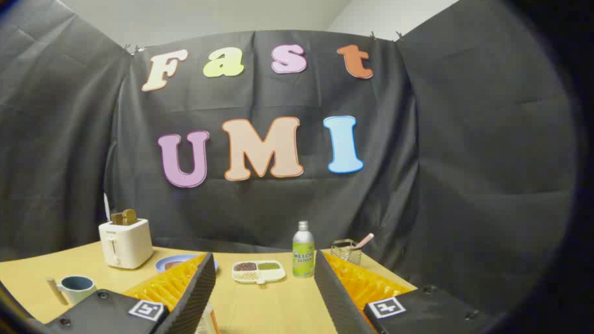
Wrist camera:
[INFO] pixel (112, 89) vs the white toaster at (125, 242) farther: Pixel (112, 89)
[INFO] pixel (205, 66) distance from lens: 106.1 centimetres
[INFO] pixel (435, 129) vs the small white divided dish at (259, 270) closest: The small white divided dish at (259, 270)
